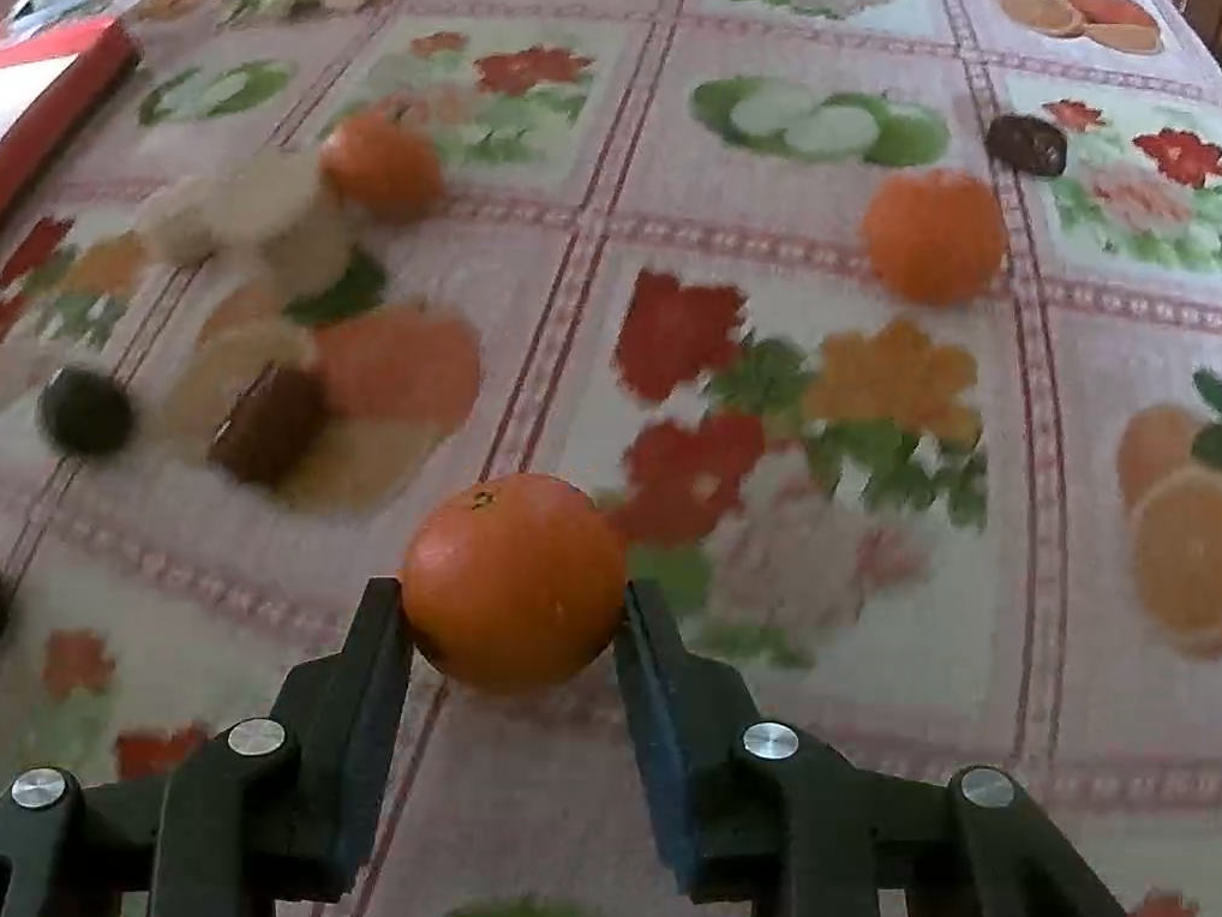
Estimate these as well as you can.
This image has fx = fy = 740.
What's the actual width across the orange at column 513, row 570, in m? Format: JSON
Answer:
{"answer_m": 0.035}
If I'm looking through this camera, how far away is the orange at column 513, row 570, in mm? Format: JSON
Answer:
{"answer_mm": 104}
